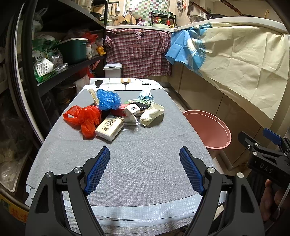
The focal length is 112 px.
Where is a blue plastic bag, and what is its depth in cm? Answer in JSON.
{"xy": [108, 99], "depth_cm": 30.3}
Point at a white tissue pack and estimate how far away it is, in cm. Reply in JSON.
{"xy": [109, 127], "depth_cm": 28.1}
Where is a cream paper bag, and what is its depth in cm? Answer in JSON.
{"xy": [151, 114], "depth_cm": 33.0}
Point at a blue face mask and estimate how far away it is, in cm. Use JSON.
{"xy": [146, 95], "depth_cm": 45.9}
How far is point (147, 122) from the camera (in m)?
0.335
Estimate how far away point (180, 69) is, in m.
1.039
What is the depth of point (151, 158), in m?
0.244
